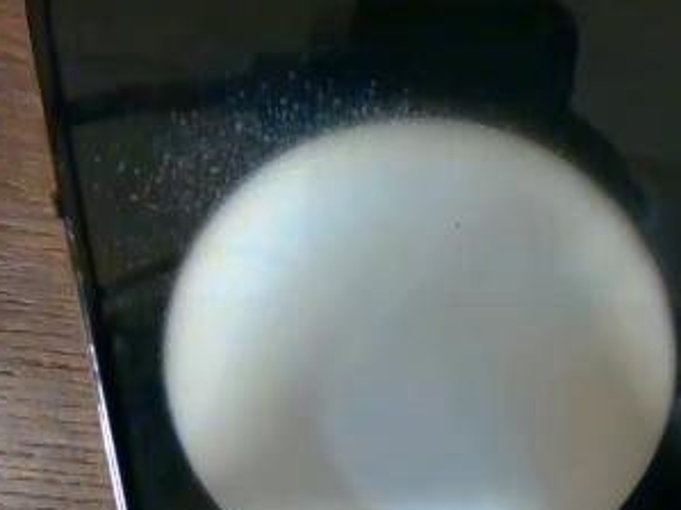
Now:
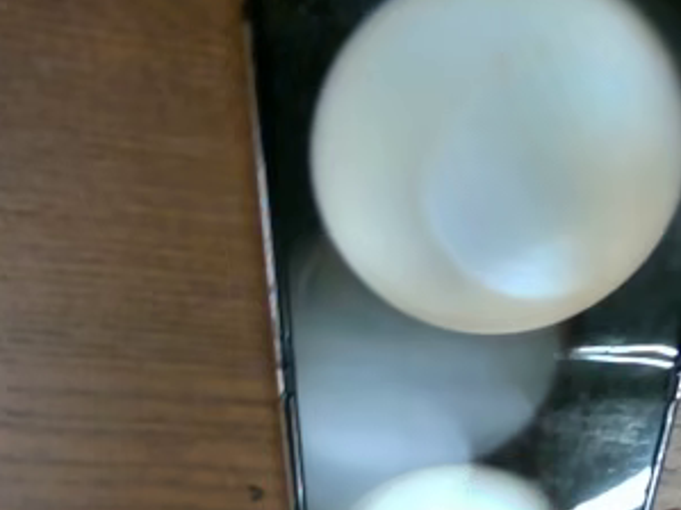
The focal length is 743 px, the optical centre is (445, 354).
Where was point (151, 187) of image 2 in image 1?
[71, 411]
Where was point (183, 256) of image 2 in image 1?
[110, 499]
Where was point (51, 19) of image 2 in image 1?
out of view
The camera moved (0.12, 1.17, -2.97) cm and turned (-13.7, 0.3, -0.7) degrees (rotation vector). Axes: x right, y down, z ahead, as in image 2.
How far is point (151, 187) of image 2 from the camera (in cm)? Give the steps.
In image 1: (71, 411)
Lens distortion: small
Corrected for the turn = (71, 411) rotated by (13.7, -0.3, 0.7) degrees = (62, 227)
Shift in x = 62 - 151 = -89 px
Pixels from centre = 62 - 445 = -383 px
Depth = (focal length * move right - pixels from centre * move ahead) / shift = (743 * 0.12 - (-383) * (-2.97)) / (-89) = (89.16 - 1137.51) / (-89) = -1048.35 / (-89) = 11.8 cm
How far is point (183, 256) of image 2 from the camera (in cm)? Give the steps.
In image 1: (110, 499)
Lens distortion: small
Corrected for the turn = (110, 499) rotated by (13.7, -0.3, 0.7) degrees = (110, 316)
Shift in x = 110 - 183 = -73 px
Pixels from centre = 110 - 445 = -335 px
Depth = (focal length * move right - pixels from centre * move ahead) / shift = (743 * 0.12 - (-335) * (-2.97)) / (-73) = (89.16 - 994.95) / (-73) = -905.79 / (-73) = 12.4 cm
